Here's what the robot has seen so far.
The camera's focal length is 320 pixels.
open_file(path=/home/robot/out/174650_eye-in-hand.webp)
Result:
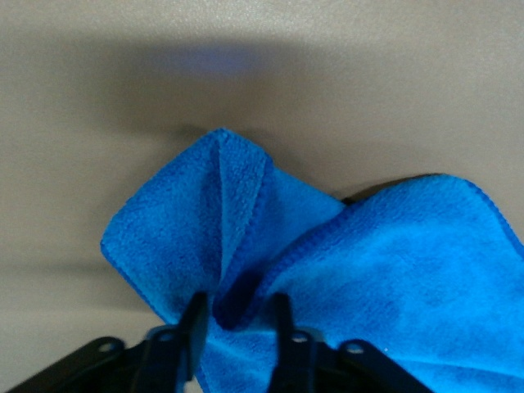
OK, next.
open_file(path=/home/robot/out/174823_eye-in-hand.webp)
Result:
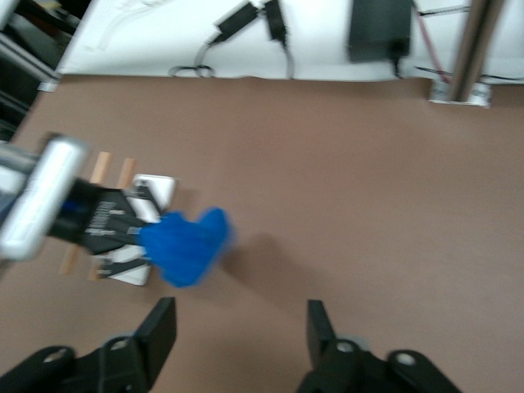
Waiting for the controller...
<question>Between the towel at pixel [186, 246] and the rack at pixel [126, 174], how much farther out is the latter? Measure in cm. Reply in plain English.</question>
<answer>The front-to-back separation from the towel at pixel [186, 246] back to the rack at pixel [126, 174] is 31.1 cm.</answer>
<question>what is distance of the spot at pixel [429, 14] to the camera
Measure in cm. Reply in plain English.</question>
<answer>Along the camera's viewing axis, the spot at pixel [429, 14] is 61.4 cm out.</answer>
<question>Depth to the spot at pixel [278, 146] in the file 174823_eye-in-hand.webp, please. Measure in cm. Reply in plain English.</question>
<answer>The spot at pixel [278, 146] in the file 174823_eye-in-hand.webp lies at roughly 65.8 cm from the camera.</answer>
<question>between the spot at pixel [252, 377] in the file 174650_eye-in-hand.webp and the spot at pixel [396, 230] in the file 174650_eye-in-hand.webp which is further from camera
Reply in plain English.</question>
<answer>Of the spot at pixel [252, 377] in the file 174650_eye-in-hand.webp and the spot at pixel [396, 230] in the file 174650_eye-in-hand.webp, the more remote from the camera is the spot at pixel [252, 377] in the file 174650_eye-in-hand.webp.</answer>
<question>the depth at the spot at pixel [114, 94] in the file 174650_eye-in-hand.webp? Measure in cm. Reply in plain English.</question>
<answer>The distance from the camera to the spot at pixel [114, 94] in the file 174650_eye-in-hand.webp is 11.8 cm.</answer>
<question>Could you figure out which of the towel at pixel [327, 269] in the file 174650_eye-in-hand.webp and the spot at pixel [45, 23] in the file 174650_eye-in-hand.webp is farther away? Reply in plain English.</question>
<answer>From the camera's viewpoint, the farther of the towel at pixel [327, 269] in the file 174650_eye-in-hand.webp and the spot at pixel [45, 23] in the file 174650_eye-in-hand.webp is the towel at pixel [327, 269] in the file 174650_eye-in-hand.webp.</answer>
